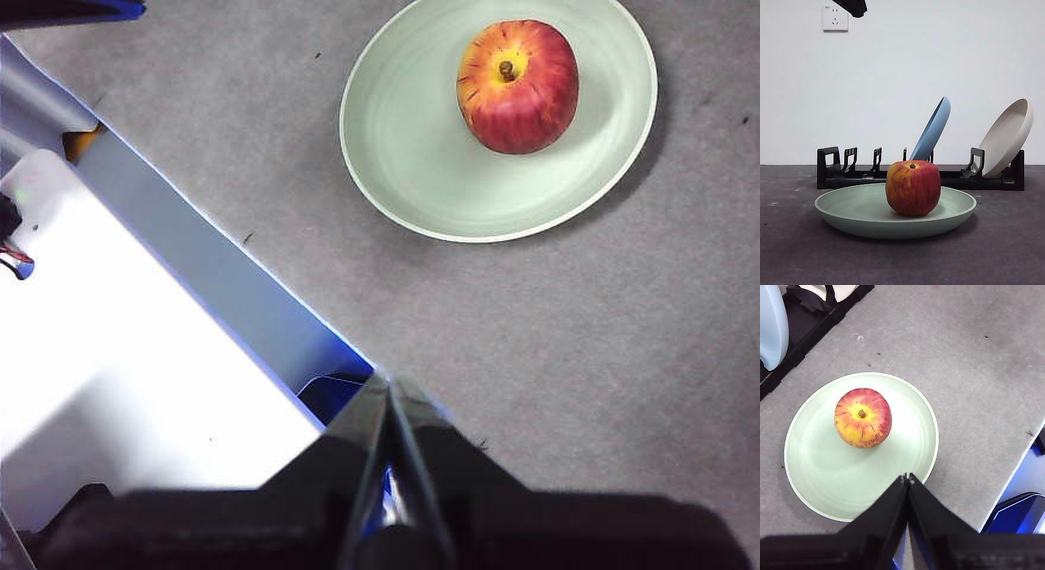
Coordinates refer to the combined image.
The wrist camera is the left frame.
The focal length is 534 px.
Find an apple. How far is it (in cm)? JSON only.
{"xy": [517, 86], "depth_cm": 29.0}
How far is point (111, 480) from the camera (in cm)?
37.3
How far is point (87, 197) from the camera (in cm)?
46.5
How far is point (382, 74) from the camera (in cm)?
38.2
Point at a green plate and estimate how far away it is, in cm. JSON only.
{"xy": [410, 143], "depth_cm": 37.4}
